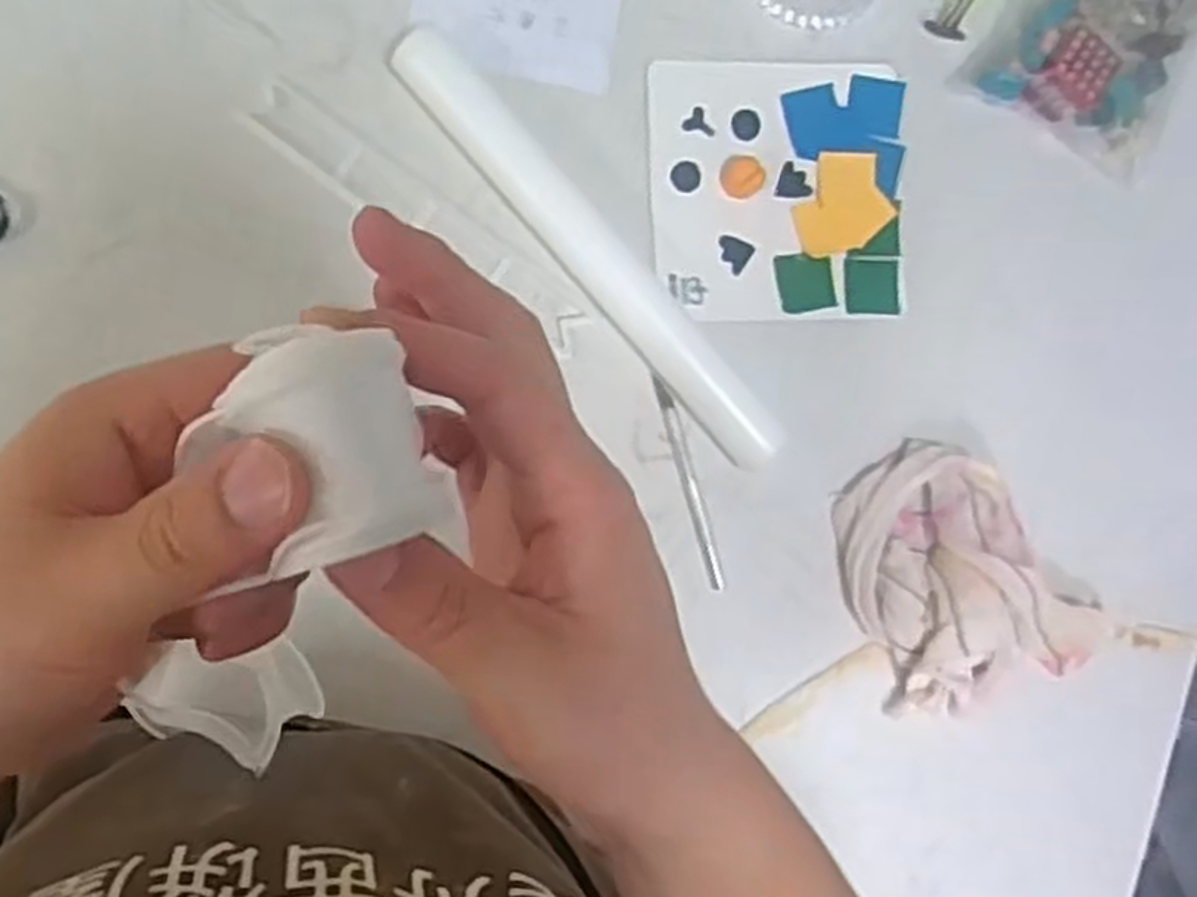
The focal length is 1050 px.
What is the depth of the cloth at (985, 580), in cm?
64.7
